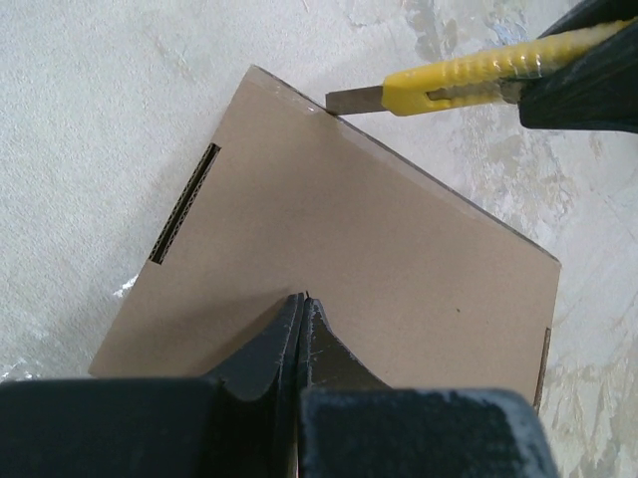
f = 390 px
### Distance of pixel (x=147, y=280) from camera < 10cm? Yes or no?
no

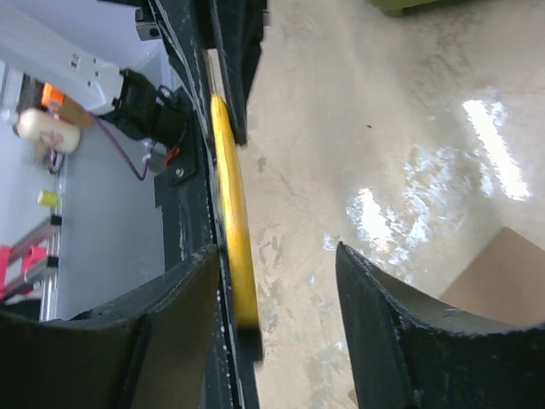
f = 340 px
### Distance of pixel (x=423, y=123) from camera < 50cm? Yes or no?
yes

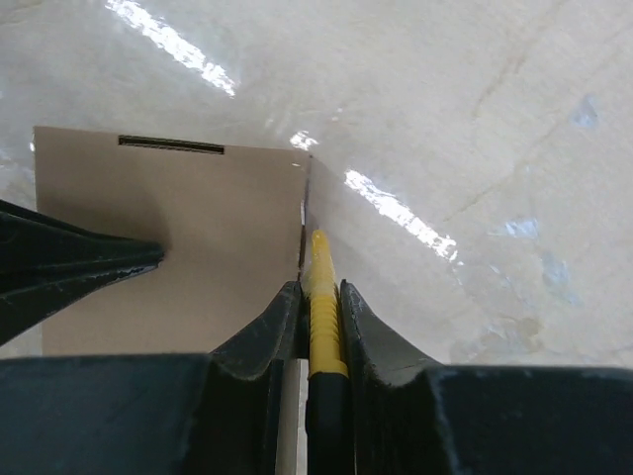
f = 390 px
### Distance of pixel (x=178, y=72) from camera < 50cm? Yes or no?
yes

